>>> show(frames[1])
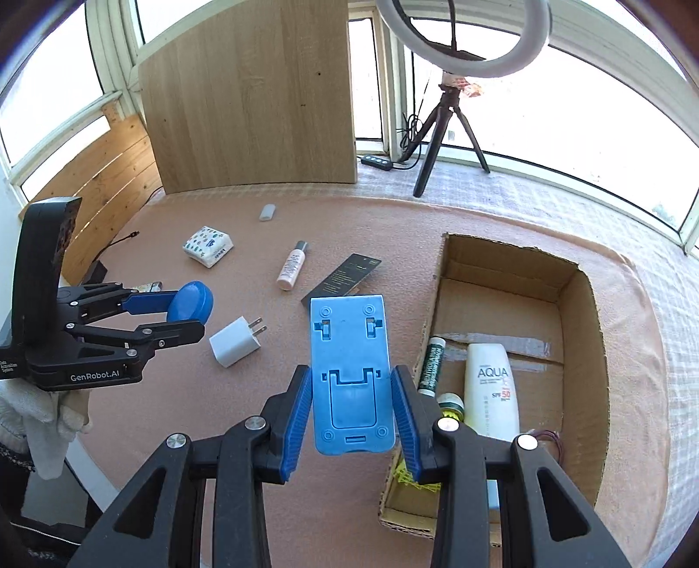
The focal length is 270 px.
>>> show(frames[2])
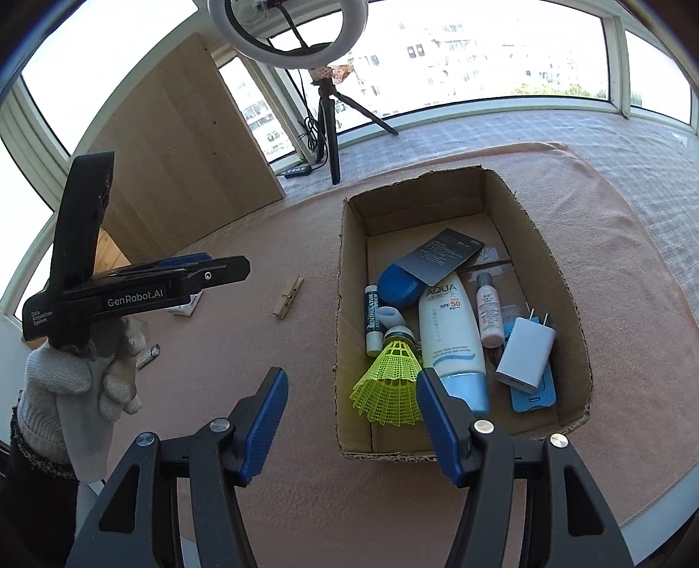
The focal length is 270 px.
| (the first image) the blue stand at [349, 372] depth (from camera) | 11.3 centimeters |
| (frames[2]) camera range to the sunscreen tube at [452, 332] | 19.1 centimeters |
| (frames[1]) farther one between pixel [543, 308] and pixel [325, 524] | Pixel [543, 308] |
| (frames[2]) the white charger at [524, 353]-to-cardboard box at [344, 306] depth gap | 5.9 centimeters |
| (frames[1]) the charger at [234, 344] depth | 25.2 centimeters |
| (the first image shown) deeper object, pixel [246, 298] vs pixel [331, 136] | Pixel [331, 136] |
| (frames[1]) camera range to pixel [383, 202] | 39.4 centimeters |
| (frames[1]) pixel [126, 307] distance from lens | 16.8 centimeters |
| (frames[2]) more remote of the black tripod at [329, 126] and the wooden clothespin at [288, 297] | The black tripod |
